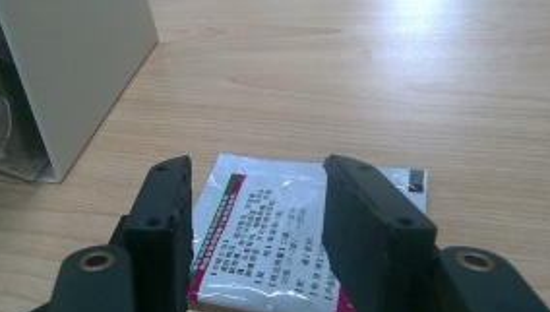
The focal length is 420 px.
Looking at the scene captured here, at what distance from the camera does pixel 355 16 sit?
10.53 inches

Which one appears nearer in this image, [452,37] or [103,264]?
[103,264]

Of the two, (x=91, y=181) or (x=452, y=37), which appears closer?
(x=91, y=181)

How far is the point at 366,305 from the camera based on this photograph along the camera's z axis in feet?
0.263

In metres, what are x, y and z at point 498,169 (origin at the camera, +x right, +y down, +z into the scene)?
(0.088, 0.006, 0.178)

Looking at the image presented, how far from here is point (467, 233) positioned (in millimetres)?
159

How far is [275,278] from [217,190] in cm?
4.8

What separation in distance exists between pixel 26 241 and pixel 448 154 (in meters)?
0.180

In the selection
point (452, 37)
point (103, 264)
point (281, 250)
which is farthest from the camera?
point (452, 37)

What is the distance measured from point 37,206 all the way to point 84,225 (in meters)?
0.029

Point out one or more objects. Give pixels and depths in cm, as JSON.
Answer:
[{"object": "white printed sachet", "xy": [270, 225], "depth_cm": 15.5}]

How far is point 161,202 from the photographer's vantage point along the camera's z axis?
76mm

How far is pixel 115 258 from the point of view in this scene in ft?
0.214

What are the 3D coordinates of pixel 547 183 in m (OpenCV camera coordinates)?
(0.103, 0.011, 0.174)

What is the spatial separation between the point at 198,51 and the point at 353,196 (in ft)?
0.645

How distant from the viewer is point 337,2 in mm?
282

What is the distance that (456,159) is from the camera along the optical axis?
0.596ft

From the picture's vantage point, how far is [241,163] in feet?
0.602
